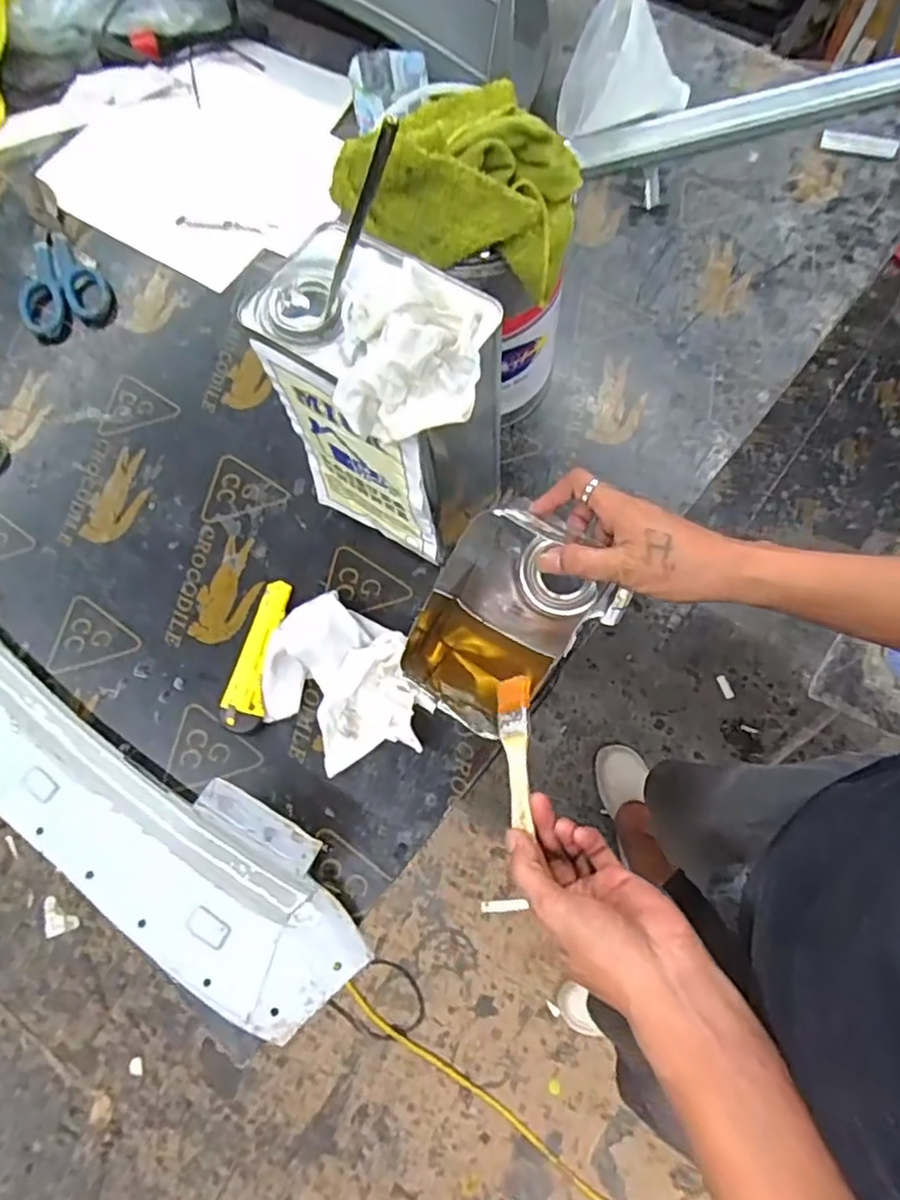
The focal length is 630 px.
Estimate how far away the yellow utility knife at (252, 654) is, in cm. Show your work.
Edges: (271, 582), (237, 734)
Actual span across the view: about 14.3 cm
Span in the image = sqrt((271 - 237)^2 + (734 - 582)^2) = 156 px
Depth = focal length * actual span / span in the image = 630 * 14.3 / 156 = 57.8 cm
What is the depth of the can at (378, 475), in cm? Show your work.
Edges: (322, 226), (439, 564)
Actual span across the view: about 29.6 cm
Span in the image = sqrt((439 - 322)^2 + (564 - 226)^2) = 358 px
Depth = focal length * actual span / span in the image = 630 * 29.6 / 358 = 52.1 cm
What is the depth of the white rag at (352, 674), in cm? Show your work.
Edges: (332, 592), (332, 778)
Actual span across the view: about 16.4 cm
Span in the image = 778 - 592 = 186 px
Depth = focal length * actual span / span in the image = 630 * 16.4 / 186 = 55.5 cm
